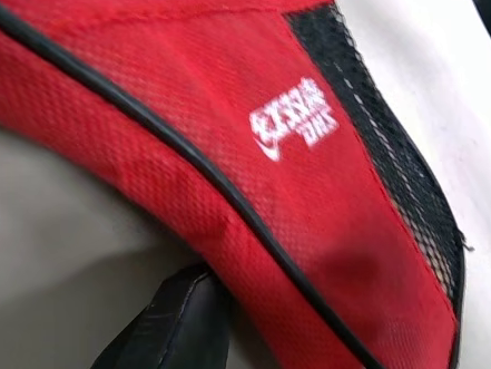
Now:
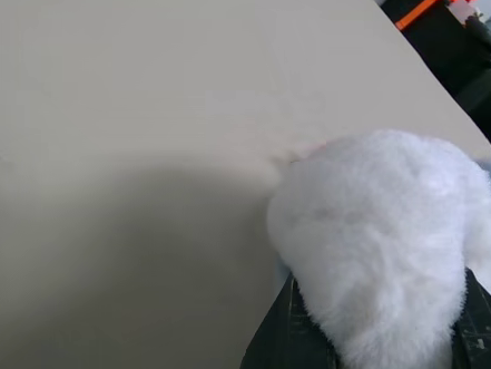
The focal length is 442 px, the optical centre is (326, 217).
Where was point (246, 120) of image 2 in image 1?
out of view
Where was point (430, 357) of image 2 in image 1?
moved
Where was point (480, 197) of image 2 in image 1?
out of view
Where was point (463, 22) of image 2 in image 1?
out of view
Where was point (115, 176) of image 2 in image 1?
out of view
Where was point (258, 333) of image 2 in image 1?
on the gripper
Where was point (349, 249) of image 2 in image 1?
out of view
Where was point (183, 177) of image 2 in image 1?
out of view
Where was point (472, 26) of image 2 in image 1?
out of view
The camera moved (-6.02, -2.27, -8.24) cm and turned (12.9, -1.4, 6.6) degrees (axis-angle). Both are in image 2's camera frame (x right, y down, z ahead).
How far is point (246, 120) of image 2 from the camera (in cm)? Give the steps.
Same point in image 1: out of view, so can't triangulate
Depth: about 20.7 cm
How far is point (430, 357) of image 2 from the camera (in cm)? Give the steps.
Same point in image 1: it moved, so can't triangulate
Depth: about 6.4 cm
